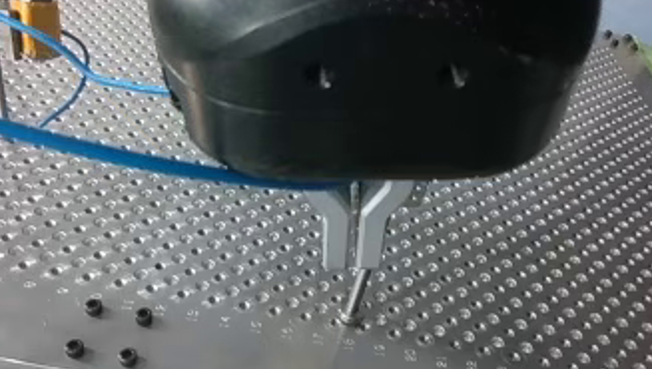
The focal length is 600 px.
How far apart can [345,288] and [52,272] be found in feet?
0.632

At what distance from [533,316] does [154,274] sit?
267 mm

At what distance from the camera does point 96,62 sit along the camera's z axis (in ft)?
1.910

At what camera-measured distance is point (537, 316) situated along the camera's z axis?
17.04 inches

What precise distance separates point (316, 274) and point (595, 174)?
1.082ft

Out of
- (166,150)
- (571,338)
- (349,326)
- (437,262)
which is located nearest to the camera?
(349,326)

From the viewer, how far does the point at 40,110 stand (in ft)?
1.661

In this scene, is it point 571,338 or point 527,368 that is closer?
point 527,368

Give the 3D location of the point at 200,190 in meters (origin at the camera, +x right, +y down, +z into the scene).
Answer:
(-0.098, 0.005, 0.468)

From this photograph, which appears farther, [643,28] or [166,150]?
[643,28]

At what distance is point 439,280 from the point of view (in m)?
0.443

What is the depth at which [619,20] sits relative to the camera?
3.171 ft

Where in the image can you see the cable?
(78, 142)

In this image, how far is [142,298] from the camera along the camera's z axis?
376 mm

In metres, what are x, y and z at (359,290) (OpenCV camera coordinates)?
(0.022, 0.068, 0.384)

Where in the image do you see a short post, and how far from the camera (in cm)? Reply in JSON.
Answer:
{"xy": [355, 302], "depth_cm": 38.9}

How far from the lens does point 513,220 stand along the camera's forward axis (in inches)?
20.32

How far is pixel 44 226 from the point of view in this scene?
40.7cm

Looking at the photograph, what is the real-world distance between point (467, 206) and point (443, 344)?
157 mm
